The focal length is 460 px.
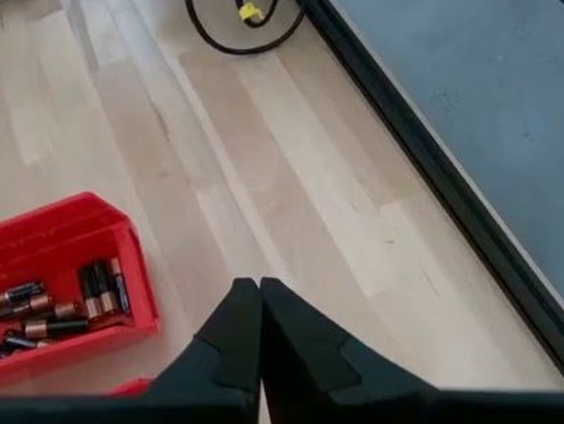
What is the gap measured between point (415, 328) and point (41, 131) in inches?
15.80

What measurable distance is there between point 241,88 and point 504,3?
159.5 cm

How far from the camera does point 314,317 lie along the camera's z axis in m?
0.086

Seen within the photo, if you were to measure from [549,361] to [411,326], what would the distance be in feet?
0.335

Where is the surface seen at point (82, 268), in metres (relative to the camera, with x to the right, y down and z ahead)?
(-0.173, 0.049, 0.375)

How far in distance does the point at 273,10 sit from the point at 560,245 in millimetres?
1180

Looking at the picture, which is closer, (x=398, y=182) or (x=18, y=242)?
(x=18, y=242)

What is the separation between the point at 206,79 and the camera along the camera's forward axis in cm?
47.6

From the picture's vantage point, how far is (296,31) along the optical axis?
1.653 ft

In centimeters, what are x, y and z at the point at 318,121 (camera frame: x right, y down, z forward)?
(3.4, -8.8, 45.9)

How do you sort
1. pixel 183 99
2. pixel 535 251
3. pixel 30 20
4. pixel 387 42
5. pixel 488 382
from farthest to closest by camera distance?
pixel 387 42 → pixel 535 251 → pixel 30 20 → pixel 183 99 → pixel 488 382

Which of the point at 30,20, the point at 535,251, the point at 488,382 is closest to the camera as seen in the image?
the point at 488,382

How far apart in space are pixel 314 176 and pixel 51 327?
0.874 feet

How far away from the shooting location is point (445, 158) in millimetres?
431

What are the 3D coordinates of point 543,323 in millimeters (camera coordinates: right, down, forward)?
(197, 85, 377)

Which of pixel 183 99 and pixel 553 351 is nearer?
pixel 553 351

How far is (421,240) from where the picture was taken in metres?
0.413

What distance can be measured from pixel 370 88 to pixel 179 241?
239mm

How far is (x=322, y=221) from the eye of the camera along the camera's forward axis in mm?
417

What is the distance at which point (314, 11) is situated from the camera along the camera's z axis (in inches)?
19.86

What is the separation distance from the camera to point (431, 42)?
1.640 meters

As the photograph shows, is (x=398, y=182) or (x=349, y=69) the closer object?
(x=398, y=182)

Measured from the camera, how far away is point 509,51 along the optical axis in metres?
1.633
